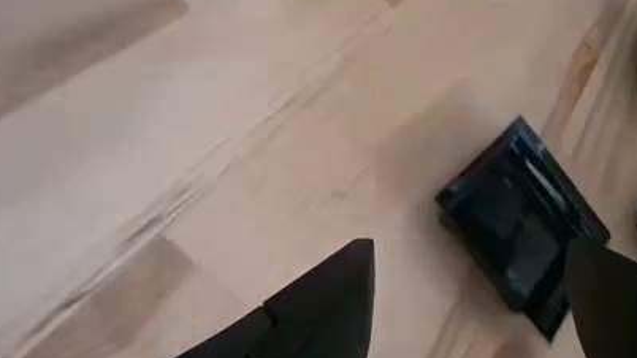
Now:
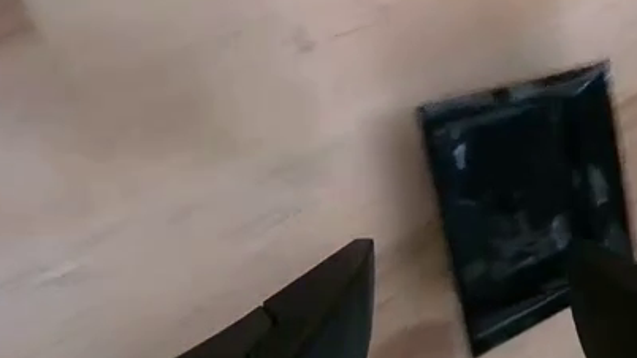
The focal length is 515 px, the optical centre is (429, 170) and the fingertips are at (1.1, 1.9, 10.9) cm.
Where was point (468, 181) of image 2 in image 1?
[484, 229]
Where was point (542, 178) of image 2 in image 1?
[524, 207]
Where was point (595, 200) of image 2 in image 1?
[561, 206]
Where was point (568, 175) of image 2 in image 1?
[536, 198]
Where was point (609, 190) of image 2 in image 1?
[564, 197]
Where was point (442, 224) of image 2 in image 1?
[481, 265]
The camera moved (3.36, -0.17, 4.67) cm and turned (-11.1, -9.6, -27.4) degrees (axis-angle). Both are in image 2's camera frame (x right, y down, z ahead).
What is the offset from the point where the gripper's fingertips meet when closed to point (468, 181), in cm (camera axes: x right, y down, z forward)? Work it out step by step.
Match in image 1: (484, 229)
Lens distortion: small
With the camera's turn undone = (484, 229) rotated by (11.1, 9.6, 27.4) degrees = (559, 172)
Parallax in x = 559 - 468 = 91 px
Pixels from centre = 559 - 429 = 130 px
Depth = (focal length × move right - pixels from centre × move ahead) / parallax = (515 × 3.36 - 130 × 4.67) / 91 = (1730.4 - 607.1) / 91 = 1123.3 / 91 = 12.3 cm
Right of the camera = (x - centre x) × depth / focal length = (468 - 429) × 12.3 / 515 = 0.9 cm
Down from the camera = (y - centre y) × depth / focal length = (181 - 170) × 12.3 / 515 = 0.3 cm
Offset = (right, down, depth) - fingertips = (0.9, 0.3, 12.3) - (1.1, 1.9, 10.9) = (-0.2, -1.6, 1.4) cm
Would closing now pinch that exact spot? no
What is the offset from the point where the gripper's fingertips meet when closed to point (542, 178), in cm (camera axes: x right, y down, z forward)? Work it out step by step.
Match in image 1: (524, 207)
Lens distortion: small
With the camera's turn undone = (524, 207) rotated by (11.1, 9.6, 27.4) degrees = (608, 172)
Parallax in x = 608 - 542 = 66 px
Pixels from centre = 608 - 429 = 179 px
Depth = (focal length × move right - pixels from centre × move ahead) / parallax = (515 × 3.36 - 179 × 4.67) / 66 = (1730.4 - 835.93) / 66 = 894.47 / 66 = 13.6 cm
Right of the camera = (x - centre x) × depth / focal length = (542 - 429) × 13.6 / 515 = 3.0 cm
Down from the camera = (y - centre y) × depth / focal length = (178 - 170) × 13.6 / 515 = 0.2 cm
Offset = (right, down, depth) - fingertips = (3.0, 0.2, 13.6) - (1.1, 1.9, 10.9) = (1.9, -1.7, 2.7) cm
Would closing now pinch that exact spot? no
